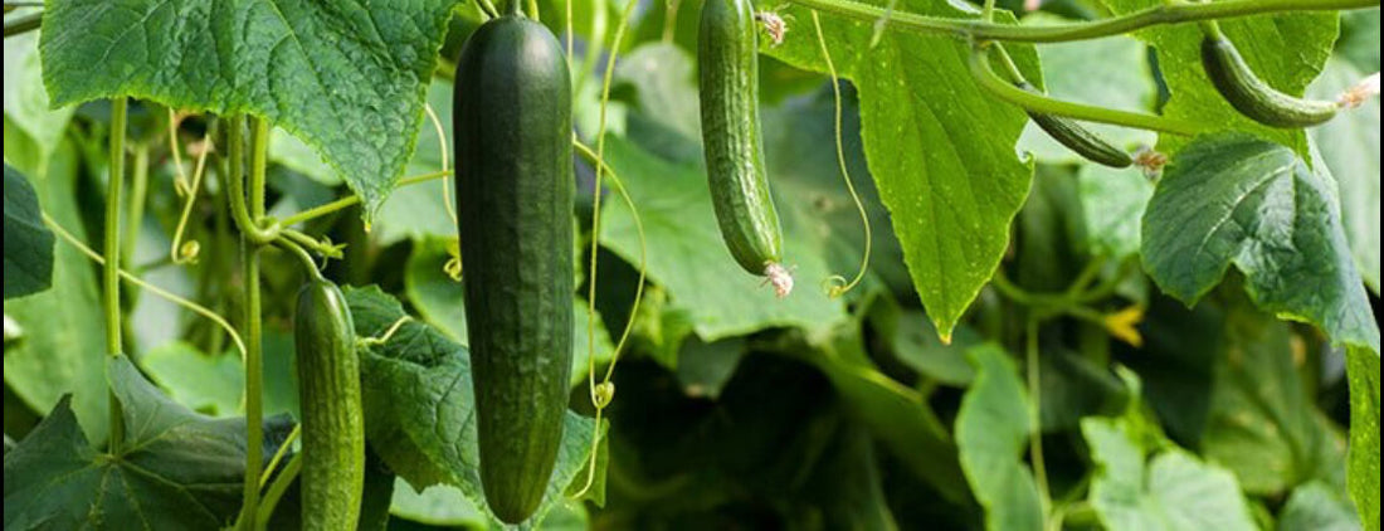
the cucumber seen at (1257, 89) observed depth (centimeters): 104.8
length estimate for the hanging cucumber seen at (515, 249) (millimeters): 176
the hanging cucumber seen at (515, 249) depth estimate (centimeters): 98.0
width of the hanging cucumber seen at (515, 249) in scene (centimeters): 3.8
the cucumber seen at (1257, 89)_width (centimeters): 1.5
